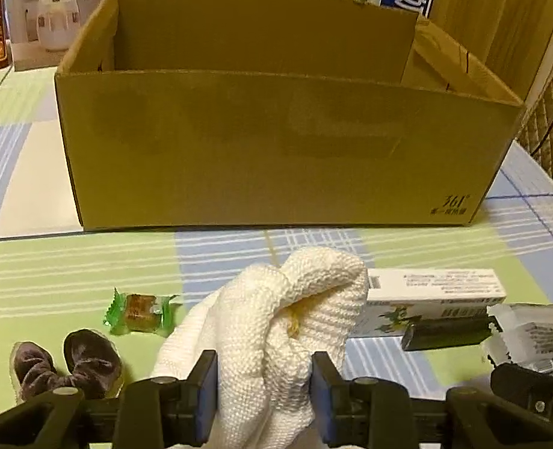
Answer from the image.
In this image, the depth of the white carton near [435, 292] is roughly 10.7 inches.
In the comparison between the white knitted cloth near [279, 334] and the dark purple scrunchie near [92, 363], the closer to the camera is the white knitted cloth.
The green-wrapped candy near [141, 313] appears at a camera distance of 10.2 inches.
The real-world distance between point [158, 197] and the black lighter near [444, 334] is approximately 8.6 inches.
Relative to the camera, the black lighter near [444, 334] sits at a depth of 10.9 inches.
Given point [328, 72] and point [56, 323], the farther one from the lens is point [328, 72].
Between point [511, 23] and point [283, 205], the one that lies farther from the camera is point [511, 23].
